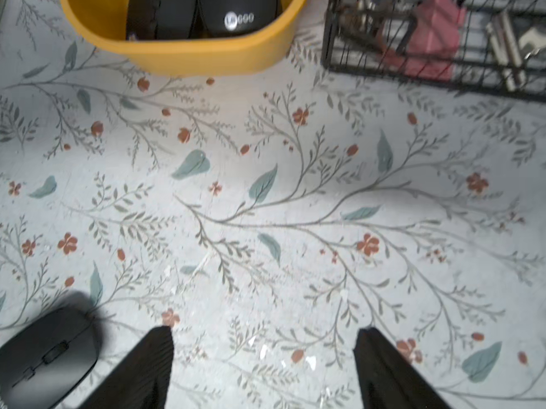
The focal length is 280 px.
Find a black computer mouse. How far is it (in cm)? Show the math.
Location: (33, 372)
Endpoints: (11, 338), (61, 400)
Size in pixels = sqrt((61 - 11)^2 + (400 - 338)^2) = 80 px
Physical size: about 5.7 cm
Depth = focal length * physical size / size in pixels = 280 * 5.7 / 80 = 19.9 cm
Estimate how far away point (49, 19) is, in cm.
25.6
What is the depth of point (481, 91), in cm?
21.4
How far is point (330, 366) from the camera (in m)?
0.211
